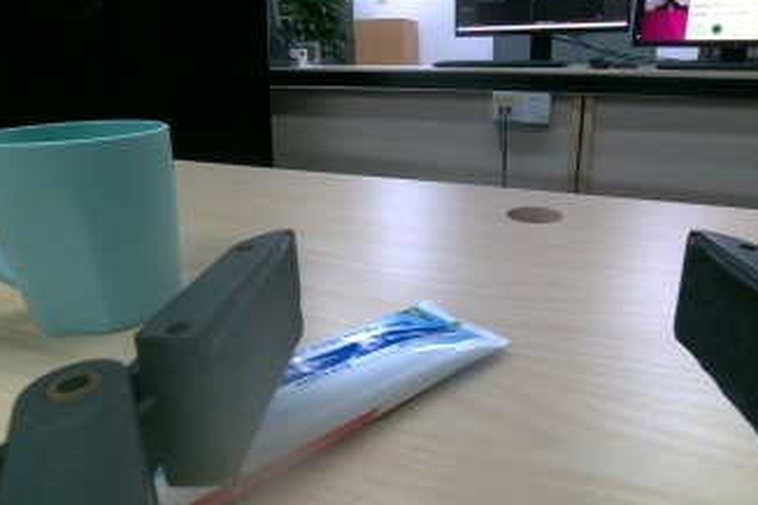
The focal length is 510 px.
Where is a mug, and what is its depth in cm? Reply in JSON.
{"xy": [77, 219], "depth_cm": 23.3}
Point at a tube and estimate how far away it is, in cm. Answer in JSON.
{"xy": [384, 354], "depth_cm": 20.2}
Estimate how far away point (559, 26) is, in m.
1.678
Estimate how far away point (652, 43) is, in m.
1.577
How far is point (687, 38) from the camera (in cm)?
152.7
